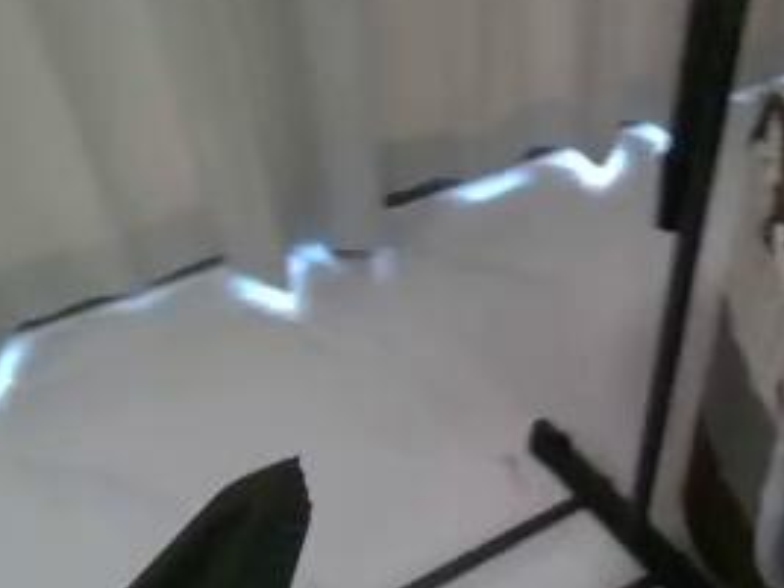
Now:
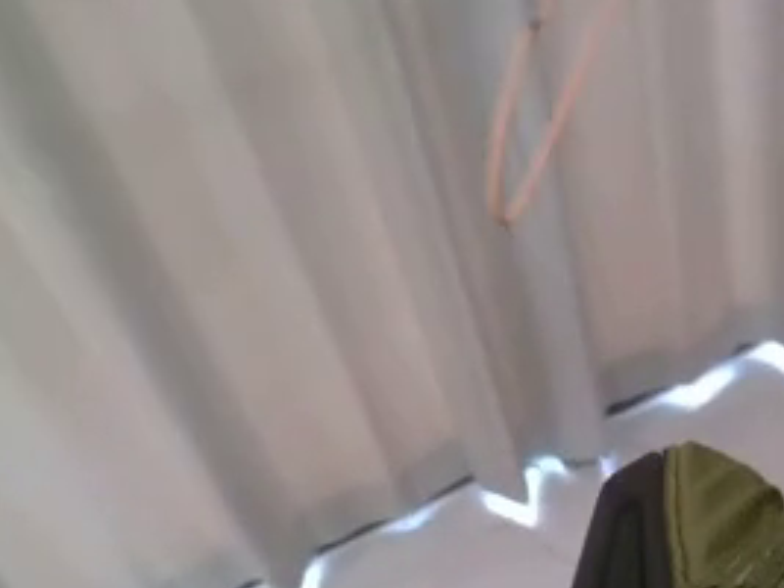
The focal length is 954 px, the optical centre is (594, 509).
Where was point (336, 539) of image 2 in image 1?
[44, 315]
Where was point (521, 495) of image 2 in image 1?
[281, 282]
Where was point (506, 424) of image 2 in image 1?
[270, 194]
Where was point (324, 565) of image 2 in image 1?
[27, 345]
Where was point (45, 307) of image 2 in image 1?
out of view
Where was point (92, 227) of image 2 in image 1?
out of view
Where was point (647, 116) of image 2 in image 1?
out of view
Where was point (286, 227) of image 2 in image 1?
out of view
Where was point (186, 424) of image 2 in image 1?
out of view
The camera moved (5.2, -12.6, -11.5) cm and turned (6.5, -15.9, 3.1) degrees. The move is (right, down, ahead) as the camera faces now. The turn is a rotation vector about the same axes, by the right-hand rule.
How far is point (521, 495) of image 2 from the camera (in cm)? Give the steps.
Same point in image 1: (281, 282)
Lens distortion: small
Corrected for the turn = (281, 282) rotated by (-6.5, 15.9, -3.1) degrees = (552, 412)
Shift in y = 412 - 495 = -83 px
Pixels from centre = 412 - 509 = -97 px
Depth = (focal length * move down - pixels from centre * move ahead) / shift = (954 * (-12.6) - (-97) * (-11.5)) / (-83) = (-12020.4 - 1115.5) / (-83) = -13135.9 / (-83) = 158.3 cm
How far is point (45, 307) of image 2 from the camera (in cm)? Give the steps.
Same point in image 1: out of view, so can't triangulate
Depth by eye ~ 114.4 cm
